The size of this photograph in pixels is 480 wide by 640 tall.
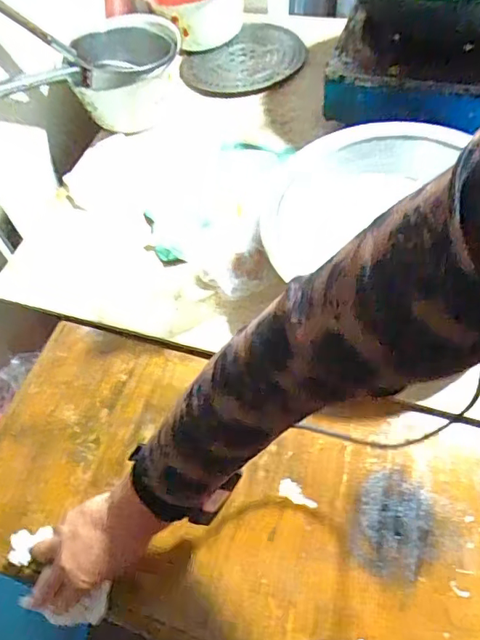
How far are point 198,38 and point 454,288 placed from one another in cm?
102.4

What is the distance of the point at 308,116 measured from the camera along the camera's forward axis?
904 mm

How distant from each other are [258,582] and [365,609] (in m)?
0.112

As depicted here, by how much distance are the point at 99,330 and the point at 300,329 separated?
465 millimetres

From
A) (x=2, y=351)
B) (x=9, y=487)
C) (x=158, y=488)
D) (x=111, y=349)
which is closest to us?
(x=158, y=488)

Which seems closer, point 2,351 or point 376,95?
point 376,95

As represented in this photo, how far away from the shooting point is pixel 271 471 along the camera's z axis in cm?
57.1

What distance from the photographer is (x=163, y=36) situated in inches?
36.77

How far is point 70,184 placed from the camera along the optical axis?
2.848 ft

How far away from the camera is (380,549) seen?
513 millimetres

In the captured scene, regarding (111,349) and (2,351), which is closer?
(111,349)

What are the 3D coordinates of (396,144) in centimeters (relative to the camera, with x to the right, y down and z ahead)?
(21.5, -23.9, 70.2)

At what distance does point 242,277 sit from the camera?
0.660 meters

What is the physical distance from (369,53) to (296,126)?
167 millimetres

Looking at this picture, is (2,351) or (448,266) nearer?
(448,266)

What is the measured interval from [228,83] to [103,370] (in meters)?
0.603

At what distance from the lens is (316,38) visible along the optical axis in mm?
1131

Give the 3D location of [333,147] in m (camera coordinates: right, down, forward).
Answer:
(0.129, -0.237, 0.707)

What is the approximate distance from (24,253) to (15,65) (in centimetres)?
29.4

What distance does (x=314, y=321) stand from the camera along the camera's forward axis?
11.79 inches

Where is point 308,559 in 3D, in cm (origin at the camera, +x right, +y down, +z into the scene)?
(7.4, 25.6, 51.7)

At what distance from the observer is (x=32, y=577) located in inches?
21.84

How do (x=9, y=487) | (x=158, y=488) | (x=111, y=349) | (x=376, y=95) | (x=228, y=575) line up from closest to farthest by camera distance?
(x=158, y=488) → (x=228, y=575) → (x=9, y=487) → (x=111, y=349) → (x=376, y=95)
